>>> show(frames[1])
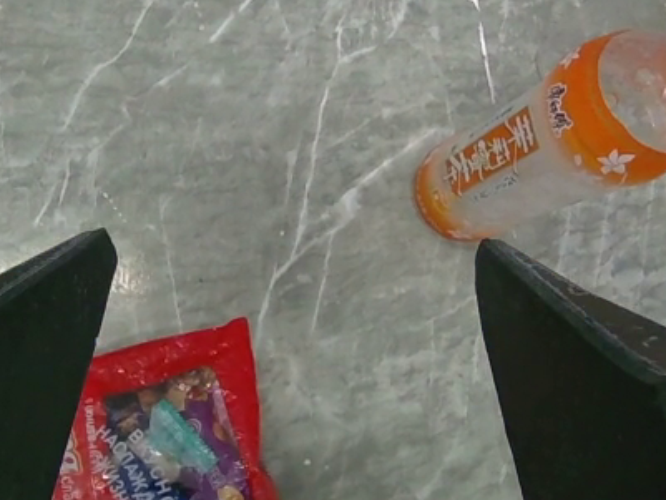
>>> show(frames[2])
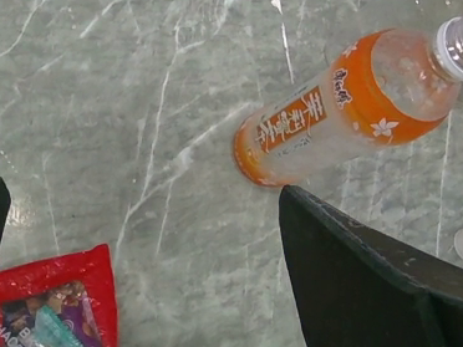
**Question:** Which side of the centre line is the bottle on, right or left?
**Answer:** Right.

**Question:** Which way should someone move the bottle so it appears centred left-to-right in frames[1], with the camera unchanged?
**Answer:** Left.

